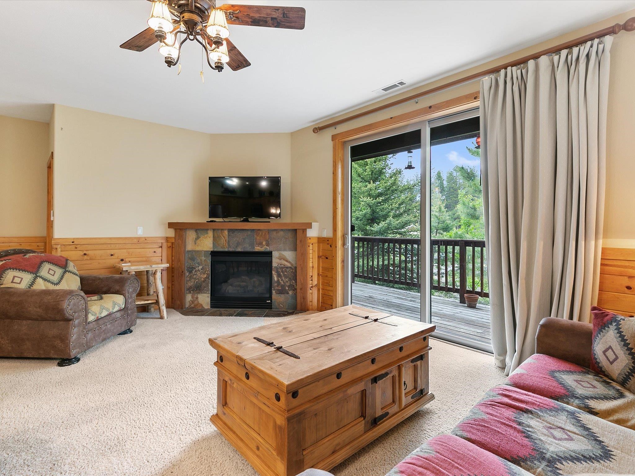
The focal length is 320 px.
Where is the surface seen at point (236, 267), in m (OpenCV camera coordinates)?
(-1.16, 0.42, 4.55)

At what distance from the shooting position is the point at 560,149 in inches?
88.0

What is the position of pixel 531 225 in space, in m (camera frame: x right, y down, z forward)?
(1.62, -0.09, 2.40)

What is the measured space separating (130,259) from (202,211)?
1187 mm

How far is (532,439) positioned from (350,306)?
4.85 feet

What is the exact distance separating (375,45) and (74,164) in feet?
12.2

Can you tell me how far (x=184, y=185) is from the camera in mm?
4734

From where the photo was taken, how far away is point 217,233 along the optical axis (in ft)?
14.6

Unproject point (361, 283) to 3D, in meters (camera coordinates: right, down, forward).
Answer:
(0.61, 0.62, 4.33)

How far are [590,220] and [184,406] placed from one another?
2.92 meters

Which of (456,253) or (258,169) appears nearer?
(456,253)

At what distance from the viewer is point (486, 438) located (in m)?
1.07

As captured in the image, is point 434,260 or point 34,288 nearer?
point 34,288

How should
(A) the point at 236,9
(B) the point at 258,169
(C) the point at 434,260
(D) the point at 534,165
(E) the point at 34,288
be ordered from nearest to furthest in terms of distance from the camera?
(A) the point at 236,9, (D) the point at 534,165, (E) the point at 34,288, (C) the point at 434,260, (B) the point at 258,169

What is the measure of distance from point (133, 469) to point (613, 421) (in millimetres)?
2031

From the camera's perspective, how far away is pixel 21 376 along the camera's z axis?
242 cm

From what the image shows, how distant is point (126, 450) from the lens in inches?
63.7

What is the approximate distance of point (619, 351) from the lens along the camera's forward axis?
1432 mm

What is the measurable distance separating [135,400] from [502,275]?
2.83 metres

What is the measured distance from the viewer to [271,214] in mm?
4551

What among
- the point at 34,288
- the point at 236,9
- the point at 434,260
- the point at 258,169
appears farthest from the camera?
the point at 258,169

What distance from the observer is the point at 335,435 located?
148cm
